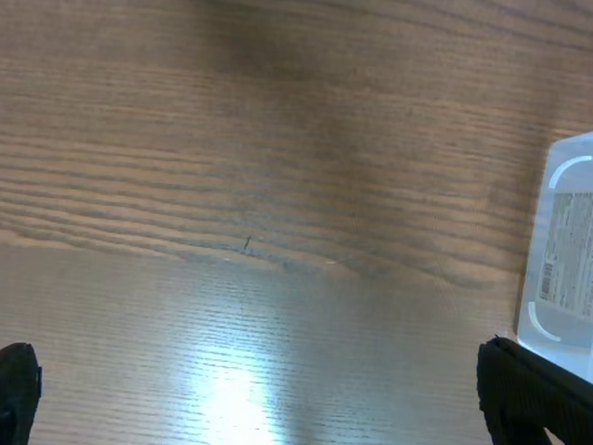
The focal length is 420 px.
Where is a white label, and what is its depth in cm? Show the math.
Location: (583, 216)
Opposite edges: (567, 311), (588, 193)
Size in pixels = sqrt((588 - 567)**2 + (311 - 193)**2) = 120 px
Physical size ~ 7.5 cm
Distance from the camera = focal length * physical size / size in pixels = 420 * 7.5 / 120 = 26.2 cm
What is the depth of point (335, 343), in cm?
32.4
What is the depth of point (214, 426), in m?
0.327
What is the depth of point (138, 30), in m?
0.308
